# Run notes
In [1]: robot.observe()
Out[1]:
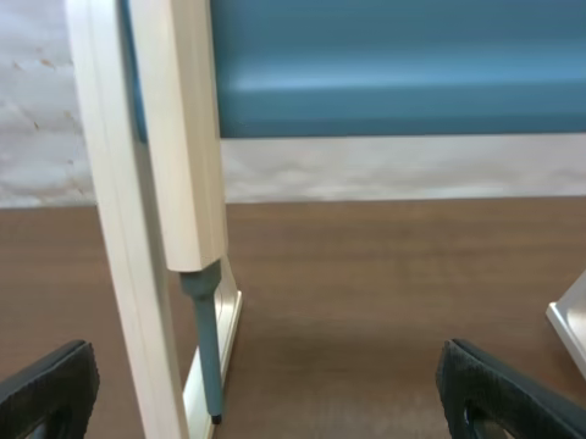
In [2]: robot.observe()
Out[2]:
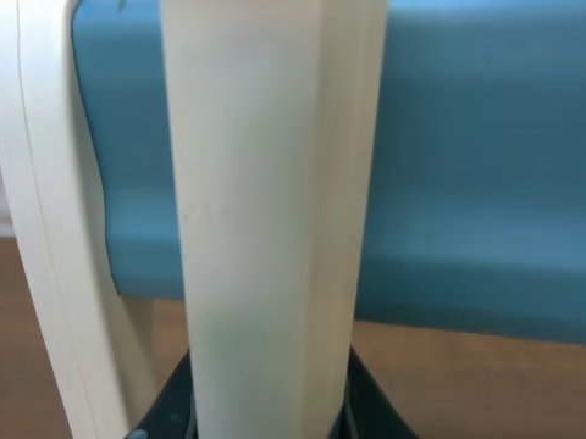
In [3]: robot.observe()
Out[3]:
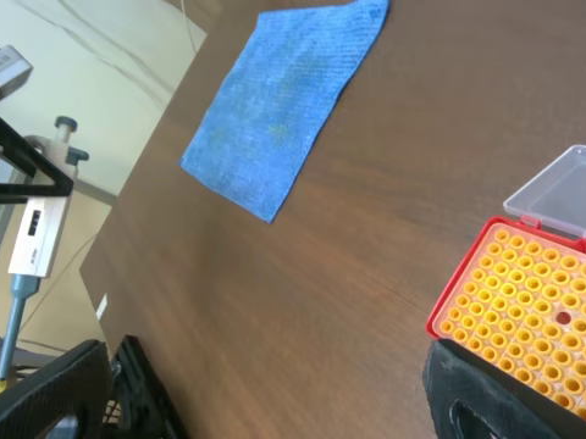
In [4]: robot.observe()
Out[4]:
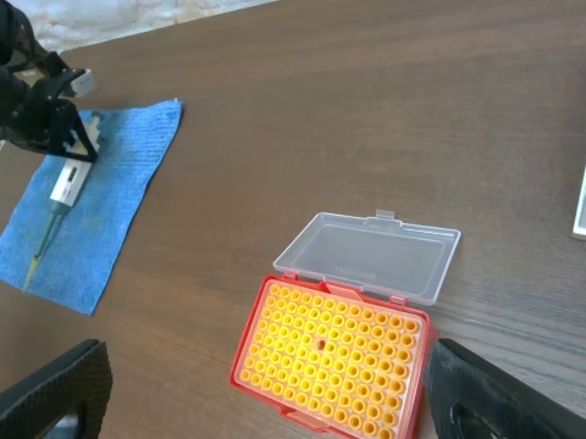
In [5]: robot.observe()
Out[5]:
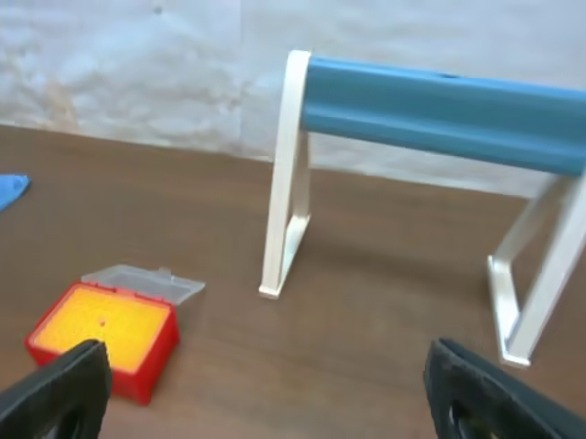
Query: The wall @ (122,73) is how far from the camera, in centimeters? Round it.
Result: 71cm
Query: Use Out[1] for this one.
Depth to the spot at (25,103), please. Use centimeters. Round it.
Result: 44cm
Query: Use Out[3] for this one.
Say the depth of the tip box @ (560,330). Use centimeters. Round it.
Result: 21cm
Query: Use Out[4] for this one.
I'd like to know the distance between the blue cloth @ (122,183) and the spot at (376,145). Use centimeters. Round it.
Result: 34cm
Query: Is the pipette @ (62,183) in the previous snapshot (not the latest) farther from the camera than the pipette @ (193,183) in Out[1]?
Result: yes
